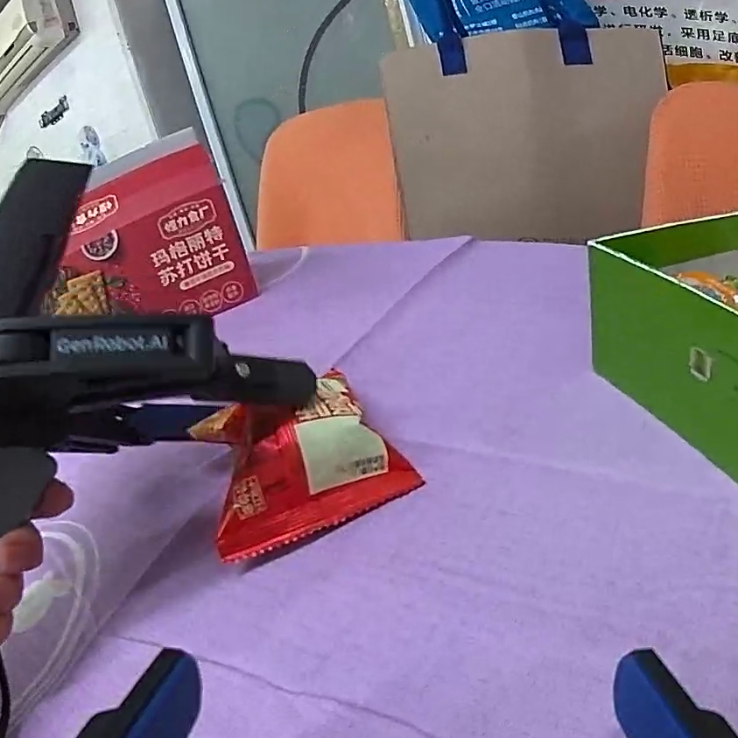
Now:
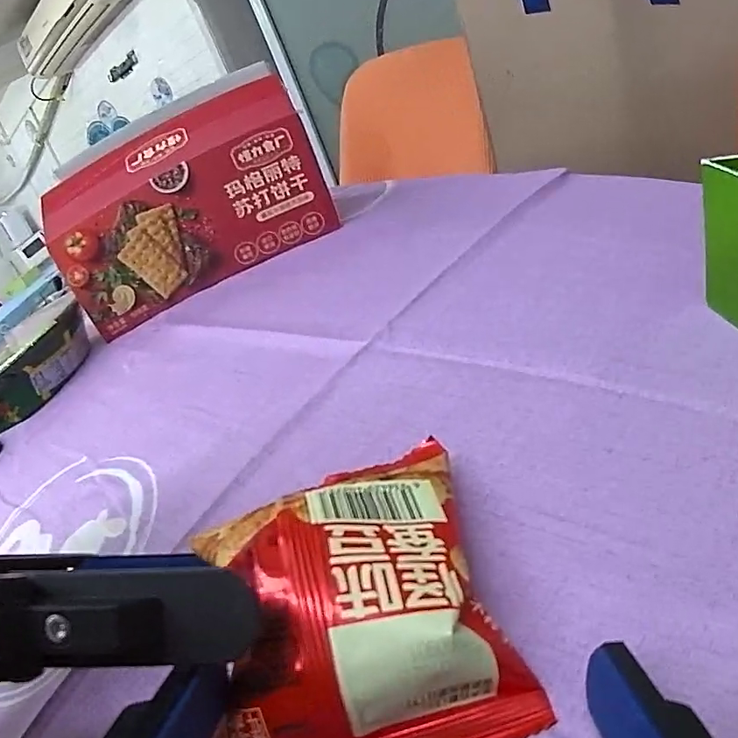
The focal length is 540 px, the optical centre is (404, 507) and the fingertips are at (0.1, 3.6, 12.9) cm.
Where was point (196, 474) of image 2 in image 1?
[133, 538]
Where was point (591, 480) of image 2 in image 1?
[484, 538]
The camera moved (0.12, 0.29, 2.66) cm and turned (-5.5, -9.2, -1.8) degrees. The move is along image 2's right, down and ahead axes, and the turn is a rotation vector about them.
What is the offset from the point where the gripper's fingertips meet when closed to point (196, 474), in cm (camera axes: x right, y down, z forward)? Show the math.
Match in image 1: (133, 538)
Lens distortion: too large to triangulate
Depth ~ 22.5 cm
Right of the camera ~ -9.1 cm
Down from the camera ~ -1.4 cm
Offset = (right, down, depth) - fingertips = (-9.1, -1.4, 22.5) - (0.1, 3.6, 12.9) = (-9.2, -5.0, 9.6) cm
Would the fingertips close on that exact spot? no
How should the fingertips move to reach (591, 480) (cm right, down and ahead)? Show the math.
Match in image 1: (484, 538)
Lens distortion: too large to triangulate
Depth ~ 16.0 cm
Right of the camera ~ 5.8 cm
Down from the camera ~ -0.8 cm
Offset = (right, down, depth) - fingertips = (5.8, -0.8, 16.0) - (0.1, 3.6, 12.9) = (5.7, -4.4, 3.1) cm
Would the fingertips close on that exact spot? no
